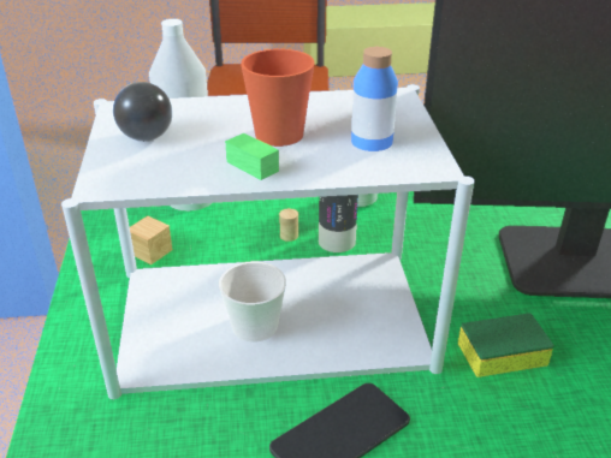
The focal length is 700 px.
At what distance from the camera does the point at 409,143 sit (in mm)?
804

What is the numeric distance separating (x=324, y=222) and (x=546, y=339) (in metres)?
0.370

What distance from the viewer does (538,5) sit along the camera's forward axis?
2.823 feet

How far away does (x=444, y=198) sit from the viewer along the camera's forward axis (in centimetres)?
102.6

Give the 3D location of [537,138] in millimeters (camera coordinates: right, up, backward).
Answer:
(316, 123, -963)

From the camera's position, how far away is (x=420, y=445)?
0.803m

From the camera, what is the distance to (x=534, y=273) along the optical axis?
1047 millimetres

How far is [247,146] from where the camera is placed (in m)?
0.744

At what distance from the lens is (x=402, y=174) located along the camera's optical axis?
0.747 metres

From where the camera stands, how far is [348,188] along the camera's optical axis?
0.727m

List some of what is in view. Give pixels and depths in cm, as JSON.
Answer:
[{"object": "cup", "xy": [253, 290], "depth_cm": 95.8}, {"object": "phone", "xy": [338, 435], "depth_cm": 80.3}, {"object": "bottle", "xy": [374, 101], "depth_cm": 75.4}]

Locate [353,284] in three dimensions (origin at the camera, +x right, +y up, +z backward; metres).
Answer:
(0.070, -0.081, -1.026)

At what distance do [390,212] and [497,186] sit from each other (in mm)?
233
